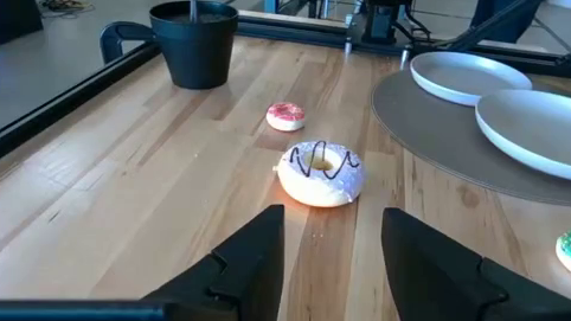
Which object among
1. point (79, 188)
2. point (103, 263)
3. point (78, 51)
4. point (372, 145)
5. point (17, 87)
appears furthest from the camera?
point (78, 51)

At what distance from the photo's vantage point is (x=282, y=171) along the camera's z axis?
378 mm

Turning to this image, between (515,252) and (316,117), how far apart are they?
28.7 cm

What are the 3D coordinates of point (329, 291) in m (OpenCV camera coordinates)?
(0.034, 0.101, 0.293)

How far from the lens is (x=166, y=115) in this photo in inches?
20.19

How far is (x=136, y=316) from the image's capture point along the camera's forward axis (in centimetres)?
3.5

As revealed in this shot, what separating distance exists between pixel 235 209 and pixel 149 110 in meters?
0.23

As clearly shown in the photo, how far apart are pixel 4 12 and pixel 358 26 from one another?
3.59 meters

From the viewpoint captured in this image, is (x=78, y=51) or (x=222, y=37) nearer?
(x=222, y=37)

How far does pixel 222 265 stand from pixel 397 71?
66.3cm

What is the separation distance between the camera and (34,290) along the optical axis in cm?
28.9

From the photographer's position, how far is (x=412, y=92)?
0.59 metres

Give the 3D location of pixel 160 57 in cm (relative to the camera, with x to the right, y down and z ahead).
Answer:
(-21.9, -18.1, 68.5)

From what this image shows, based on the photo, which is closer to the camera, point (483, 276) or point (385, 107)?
point (483, 276)

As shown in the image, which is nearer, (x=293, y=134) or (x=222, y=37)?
(x=293, y=134)

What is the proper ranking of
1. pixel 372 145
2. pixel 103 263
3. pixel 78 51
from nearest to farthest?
pixel 103 263 < pixel 372 145 < pixel 78 51

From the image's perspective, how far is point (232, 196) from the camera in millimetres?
384

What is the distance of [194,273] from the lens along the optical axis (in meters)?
0.07

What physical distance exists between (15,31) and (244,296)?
163.56 inches

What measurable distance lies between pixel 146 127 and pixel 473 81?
521 mm

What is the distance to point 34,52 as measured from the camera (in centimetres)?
310.1

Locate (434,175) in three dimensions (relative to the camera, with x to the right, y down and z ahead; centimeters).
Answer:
(16.6, 1.7, 41.9)

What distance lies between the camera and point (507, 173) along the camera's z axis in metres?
0.42
